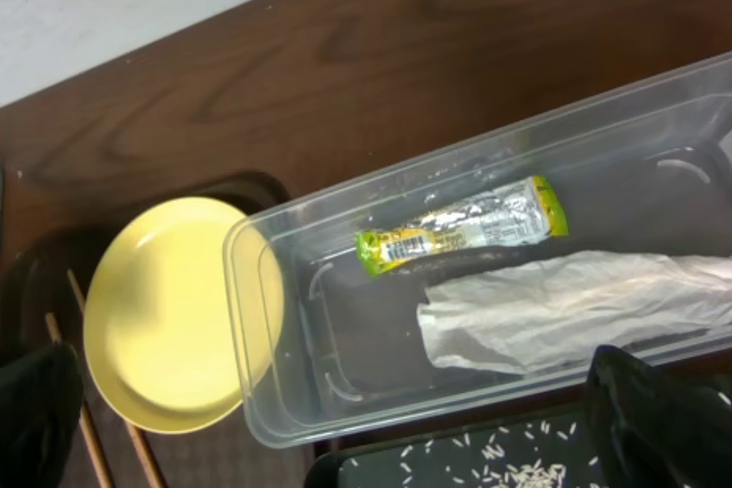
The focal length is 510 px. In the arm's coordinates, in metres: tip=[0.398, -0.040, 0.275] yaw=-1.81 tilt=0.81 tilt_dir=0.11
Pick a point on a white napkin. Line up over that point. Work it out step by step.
White napkin: pixel (522, 319)
Where the gripper would land: (467, 378)
Error right in the picture ≈ 0.039 m
Error up in the picture ≈ 0.036 m
Picture right, in the arm's axes = (cos(yaw), sin(yaw)) = (cos(-1.81), sin(-1.81)) = (-0.237, -0.972)
Picture up, in the arm's axes = (-sin(yaw), cos(yaw)) = (0.972, -0.237)
Move = error right * picture right + error up * picture up = 0.039 * (-0.237, -0.972) + 0.036 * (0.972, -0.237) = (0.026, -0.046) m
New position = tip + move = (0.398, -0.040) + (0.026, -0.046) = (0.424, -0.086) m
Length of the move = sqrt(0.026^2 + (-0.046)^2) = 0.053 m
Already lined up (within 0.02 m)? 0.053 >= 0.02, so no
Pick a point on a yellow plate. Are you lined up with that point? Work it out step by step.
Yellow plate: pixel (158, 335)
Where the gripper would land: (467, 378)
Error right in the picture ≈ -0.252 m
Error up in the picture ≈ 0.031 m
Picture right, in the arm's axes = (cos(yaw), sin(yaw)) = (cos(-1.81), sin(-1.81)) = (-0.237, -0.972)
Picture up, in the arm's axes = (-sin(yaw), cos(yaw)) = (0.972, -0.237)
Move = error right * picture right + error up * picture up = -0.252 * (-0.237, -0.972) + 0.031 * (0.972, -0.237) = (0.090, 0.238) m
New position = tip + move = (0.398, -0.040) + (0.090, 0.238) = (0.488, 0.198) m
Length of the move = sqrt(0.090^2 + 0.238^2) = 0.254 m
Lined up (within 0.02 m)? 0.254 >= 0.02, so no
